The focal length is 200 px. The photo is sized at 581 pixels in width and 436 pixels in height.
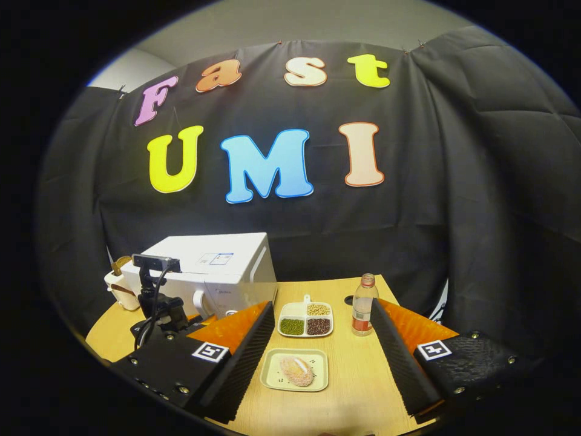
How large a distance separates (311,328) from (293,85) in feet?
3.231

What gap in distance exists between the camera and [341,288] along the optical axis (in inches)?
24.57

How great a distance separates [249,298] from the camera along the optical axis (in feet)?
1.256

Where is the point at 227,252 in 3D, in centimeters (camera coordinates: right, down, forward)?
(-16.7, 10.1, 47.9)

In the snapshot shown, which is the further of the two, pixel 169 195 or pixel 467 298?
pixel 169 195

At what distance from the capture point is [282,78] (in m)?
0.613

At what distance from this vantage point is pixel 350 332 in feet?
1.363

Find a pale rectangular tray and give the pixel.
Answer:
(273,375)

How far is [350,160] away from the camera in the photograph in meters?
0.677

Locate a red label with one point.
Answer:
(362, 312)

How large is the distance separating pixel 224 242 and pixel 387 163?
0.668 metres

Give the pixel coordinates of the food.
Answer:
[297, 370]

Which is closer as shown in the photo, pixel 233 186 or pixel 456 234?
pixel 456 234

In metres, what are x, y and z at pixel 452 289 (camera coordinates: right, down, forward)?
(0.571, 0.300, 0.465)

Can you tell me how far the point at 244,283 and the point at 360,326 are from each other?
300mm

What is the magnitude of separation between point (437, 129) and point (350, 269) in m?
0.770

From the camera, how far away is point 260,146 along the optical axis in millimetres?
683

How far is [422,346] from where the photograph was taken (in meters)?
0.055

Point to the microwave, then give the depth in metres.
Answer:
(218,266), 0.406 metres

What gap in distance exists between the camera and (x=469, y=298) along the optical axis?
0.389 m

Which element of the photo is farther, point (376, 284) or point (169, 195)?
point (169, 195)
